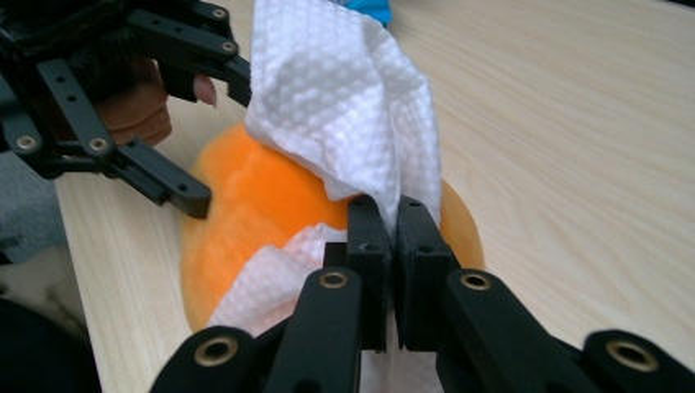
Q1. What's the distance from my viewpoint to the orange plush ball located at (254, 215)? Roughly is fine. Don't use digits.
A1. Eleven centimetres

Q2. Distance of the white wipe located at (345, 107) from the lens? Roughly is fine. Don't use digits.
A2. Ten centimetres

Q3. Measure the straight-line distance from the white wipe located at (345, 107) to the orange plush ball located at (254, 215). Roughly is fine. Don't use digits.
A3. Four centimetres

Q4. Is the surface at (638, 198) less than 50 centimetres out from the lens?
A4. Yes

